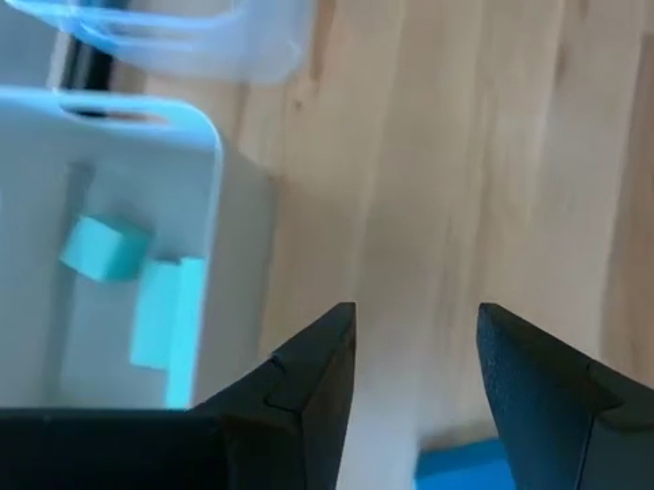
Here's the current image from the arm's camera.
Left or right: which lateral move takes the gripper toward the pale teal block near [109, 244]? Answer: left
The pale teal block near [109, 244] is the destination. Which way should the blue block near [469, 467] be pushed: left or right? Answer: left
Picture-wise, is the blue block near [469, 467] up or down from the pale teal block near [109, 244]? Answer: down
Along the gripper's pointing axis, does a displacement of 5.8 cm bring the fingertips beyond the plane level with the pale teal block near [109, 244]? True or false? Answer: false
